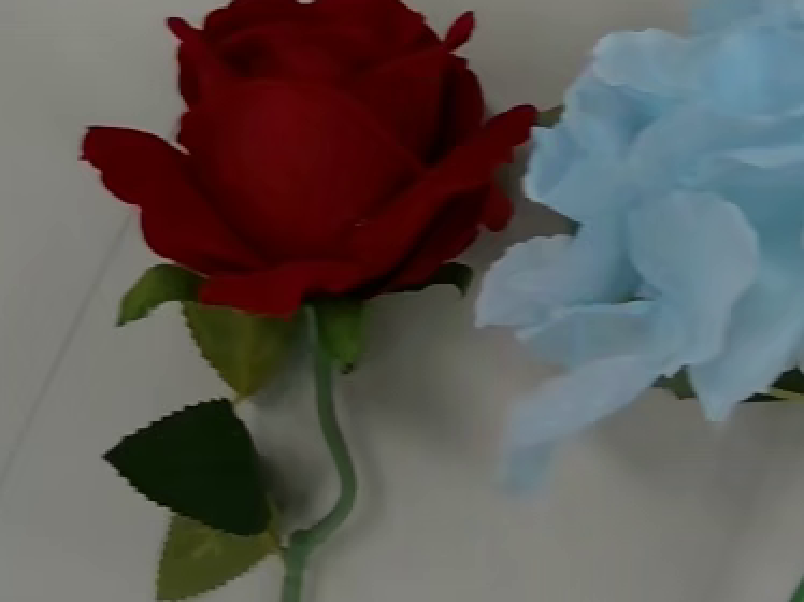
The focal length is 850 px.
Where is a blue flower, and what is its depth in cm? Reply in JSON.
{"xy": [716, 205], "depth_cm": 11.6}
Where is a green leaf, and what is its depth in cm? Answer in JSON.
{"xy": [205, 463], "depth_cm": 19.1}
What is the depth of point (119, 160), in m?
0.161
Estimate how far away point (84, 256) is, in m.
0.252
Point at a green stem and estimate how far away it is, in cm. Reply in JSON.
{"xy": [295, 564], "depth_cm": 23.7}
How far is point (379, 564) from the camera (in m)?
0.238
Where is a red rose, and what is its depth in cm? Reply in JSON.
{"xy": [291, 151], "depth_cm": 15.3}
